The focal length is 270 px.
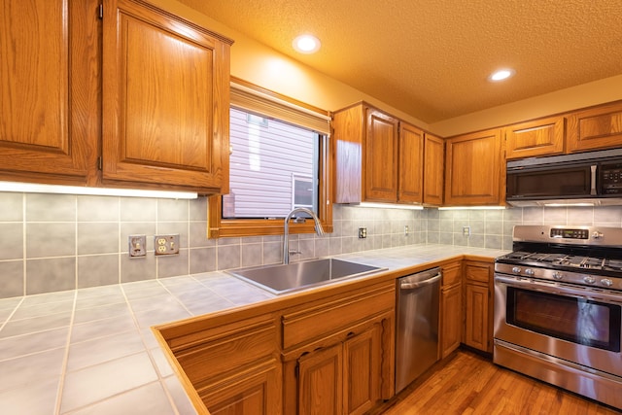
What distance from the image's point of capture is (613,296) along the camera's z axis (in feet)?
5.49

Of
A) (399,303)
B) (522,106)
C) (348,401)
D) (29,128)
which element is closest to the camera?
(29,128)

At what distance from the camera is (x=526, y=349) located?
200 centimetres

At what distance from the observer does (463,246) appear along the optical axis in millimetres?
2938

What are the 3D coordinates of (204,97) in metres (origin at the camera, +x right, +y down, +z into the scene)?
(-0.49, -0.50, 1.23)

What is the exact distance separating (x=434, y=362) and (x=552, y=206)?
1735 mm

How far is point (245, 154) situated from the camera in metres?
1.84

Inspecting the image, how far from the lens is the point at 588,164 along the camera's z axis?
2.02 m

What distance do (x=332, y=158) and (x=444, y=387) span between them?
1873mm

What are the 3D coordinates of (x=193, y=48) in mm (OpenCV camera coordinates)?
(-526, -716, 1206)

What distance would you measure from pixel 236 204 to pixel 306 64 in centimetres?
121

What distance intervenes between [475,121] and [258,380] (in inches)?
124

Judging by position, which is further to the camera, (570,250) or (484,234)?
(484,234)

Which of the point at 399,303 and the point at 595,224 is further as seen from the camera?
the point at 595,224

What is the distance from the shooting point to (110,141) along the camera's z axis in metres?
1.00

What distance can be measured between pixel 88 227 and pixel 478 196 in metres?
2.98

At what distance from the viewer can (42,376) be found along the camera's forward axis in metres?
0.57

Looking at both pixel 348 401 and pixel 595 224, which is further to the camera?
pixel 595 224

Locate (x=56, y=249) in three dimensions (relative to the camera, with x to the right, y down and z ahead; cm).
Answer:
(-110, 18, 116)

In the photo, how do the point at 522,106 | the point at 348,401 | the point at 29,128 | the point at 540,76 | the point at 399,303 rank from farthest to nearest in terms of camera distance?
the point at 522,106
the point at 540,76
the point at 399,303
the point at 348,401
the point at 29,128

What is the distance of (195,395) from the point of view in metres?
0.54

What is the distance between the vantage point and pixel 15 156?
2.75ft

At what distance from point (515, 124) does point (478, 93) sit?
1.40ft
